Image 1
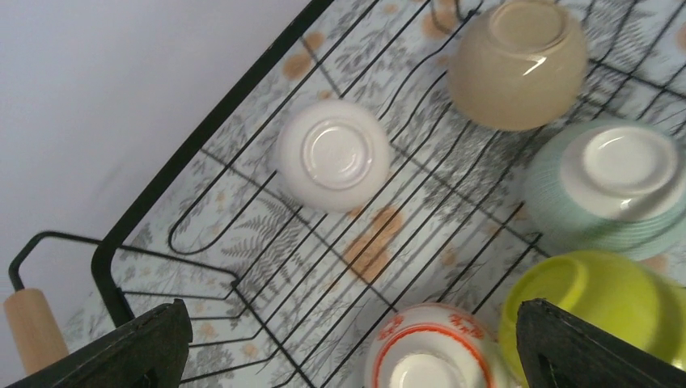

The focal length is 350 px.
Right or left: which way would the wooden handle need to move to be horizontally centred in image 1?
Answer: right
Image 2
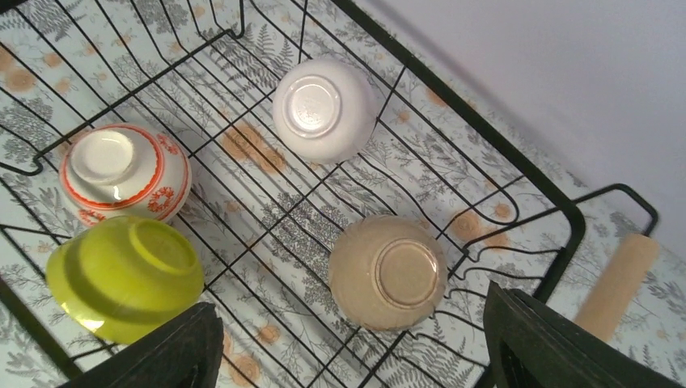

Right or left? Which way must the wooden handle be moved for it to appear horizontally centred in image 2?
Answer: left
